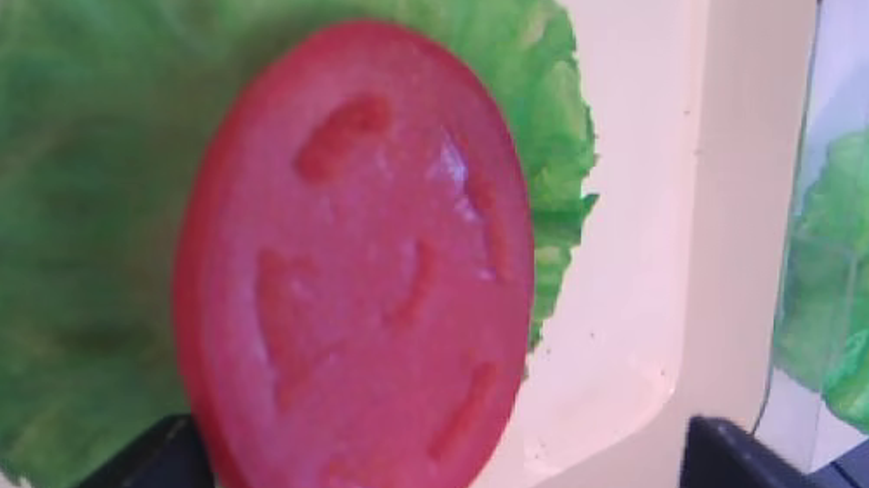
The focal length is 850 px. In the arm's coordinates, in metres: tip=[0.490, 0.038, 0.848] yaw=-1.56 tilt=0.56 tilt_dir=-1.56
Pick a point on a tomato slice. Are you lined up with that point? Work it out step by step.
Tomato slice: pixel (354, 273)
Where the gripper would land: (417, 420)
Error right in the image ≈ -0.008 m
Error up in the image ≈ 0.024 m
Image right, in the arm's axes = (cos(yaw), sin(yaw)) = (cos(-1.56), sin(-1.56)) = (0.011, -1.000)
Image up, in the arm's axes = (-sin(yaw), cos(yaw)) = (1.000, 0.011)
Move = error right × image right + error up × image up = -0.008 × (0.011, -1.000) + 0.024 × (1.000, 0.011) = (0.024, 0.008) m
New position = tip + move = (0.490, 0.038) + (0.024, 0.008) = (0.514, 0.046) m
Distance to move = √(0.024² + 0.008²) = 0.025 m
Lined up (within 0.02 m)? 0.025 ≥ 0.02, so no
